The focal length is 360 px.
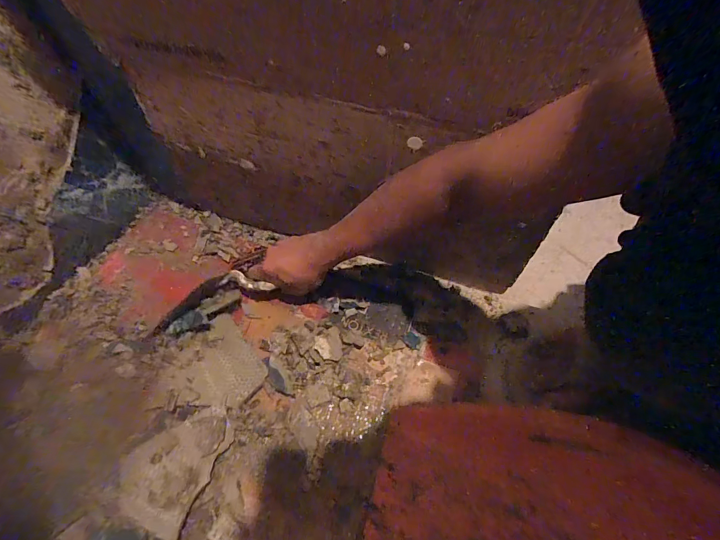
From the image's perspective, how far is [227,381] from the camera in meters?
0.525

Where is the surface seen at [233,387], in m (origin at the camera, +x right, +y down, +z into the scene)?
(-0.181, 0.168, 0.520)

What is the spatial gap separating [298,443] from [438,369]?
0.737 feet

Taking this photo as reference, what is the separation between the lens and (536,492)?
17.69 inches

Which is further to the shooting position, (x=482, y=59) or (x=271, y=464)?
(x=271, y=464)

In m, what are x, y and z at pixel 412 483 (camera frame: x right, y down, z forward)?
(0.066, 0.271, 0.456)

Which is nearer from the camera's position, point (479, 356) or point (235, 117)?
point (235, 117)

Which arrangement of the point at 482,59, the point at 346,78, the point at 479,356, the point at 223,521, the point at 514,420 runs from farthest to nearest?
the point at 479,356
the point at 514,420
the point at 223,521
the point at 346,78
the point at 482,59

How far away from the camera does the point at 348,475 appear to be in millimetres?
467

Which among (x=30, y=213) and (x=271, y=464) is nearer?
(x=271, y=464)

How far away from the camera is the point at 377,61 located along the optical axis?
1.186 ft

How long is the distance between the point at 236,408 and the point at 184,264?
28.1cm

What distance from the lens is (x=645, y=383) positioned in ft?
1.579

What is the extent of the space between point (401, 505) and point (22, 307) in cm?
61.6

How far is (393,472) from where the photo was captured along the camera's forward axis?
0.464 m

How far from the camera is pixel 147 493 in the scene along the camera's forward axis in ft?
1.404

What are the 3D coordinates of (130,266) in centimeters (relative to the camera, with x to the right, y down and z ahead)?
(-39.6, -0.6, 63.2)

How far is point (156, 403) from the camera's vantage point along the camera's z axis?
513 mm

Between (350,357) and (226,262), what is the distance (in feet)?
0.936

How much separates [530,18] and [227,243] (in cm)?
56.0

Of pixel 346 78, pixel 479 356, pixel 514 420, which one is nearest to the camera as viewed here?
pixel 346 78

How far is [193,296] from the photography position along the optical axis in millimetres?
567

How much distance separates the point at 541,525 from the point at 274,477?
0.337 metres
